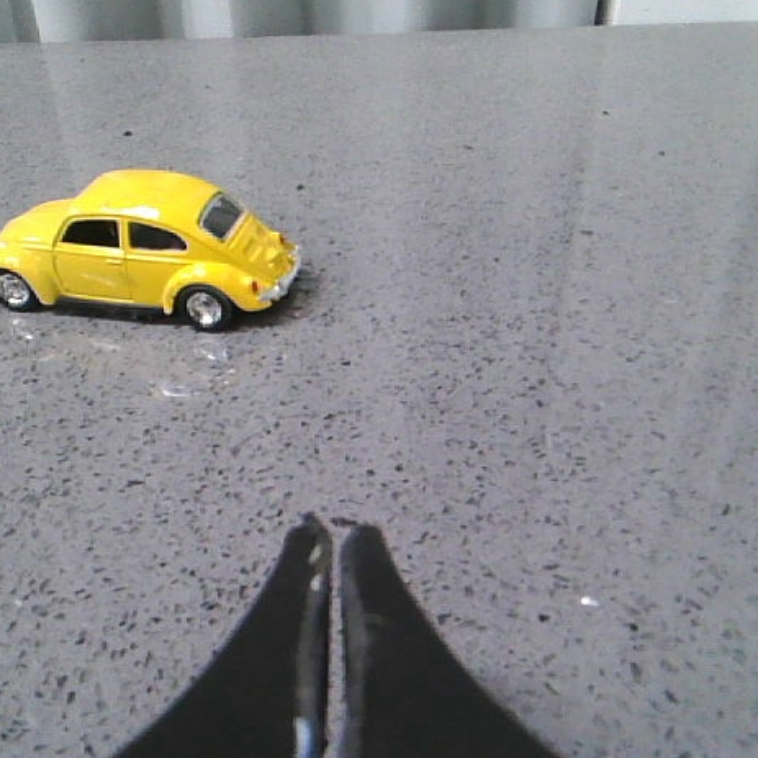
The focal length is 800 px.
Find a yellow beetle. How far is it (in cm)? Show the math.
Location: (162, 241)
Opposite edges: (3, 231), (300, 262)
Span in the image = sqrt((300 - 3)**2 + (262 - 231)**2) = 299 px
Actual span ~ 10.3 cm
Depth = focal length * actual span / span in the image = 800 * 10.3 / 299 = 27.6 cm
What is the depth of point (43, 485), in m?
0.208
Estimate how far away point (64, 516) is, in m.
0.199
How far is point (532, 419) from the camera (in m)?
0.223
